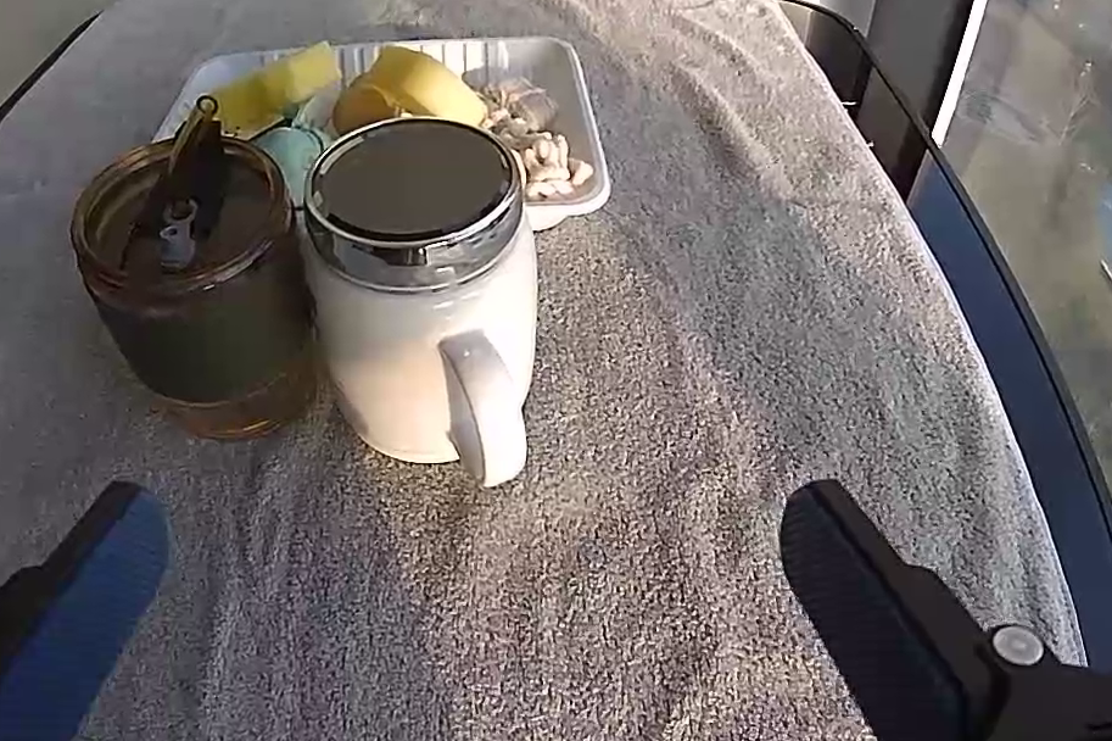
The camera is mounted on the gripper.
Across, is the white mug bigger than 160 millimetres?
nope
Which is the more faraway one, the grey towel or the dark jar?
the dark jar
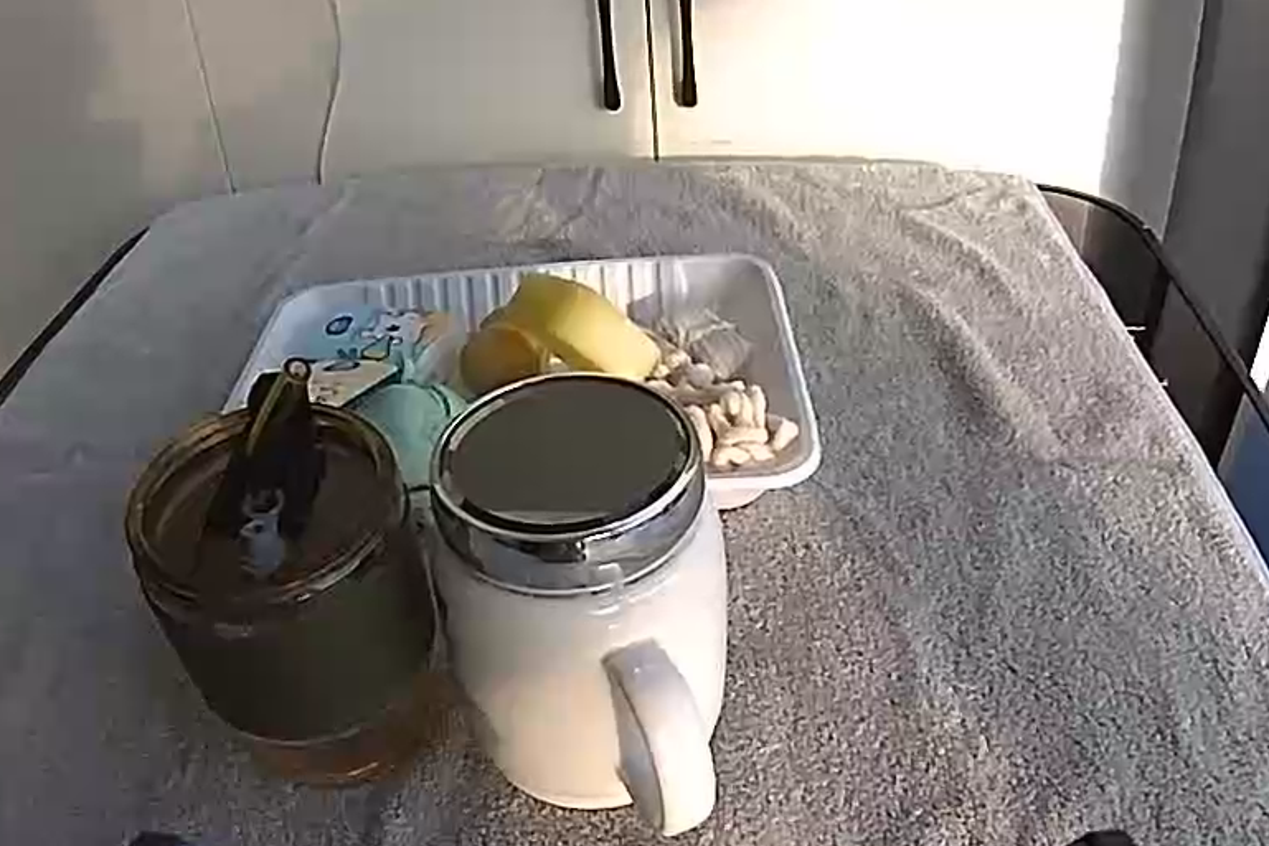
Which is the more faraway one, the white mug or the white tray?
the white tray
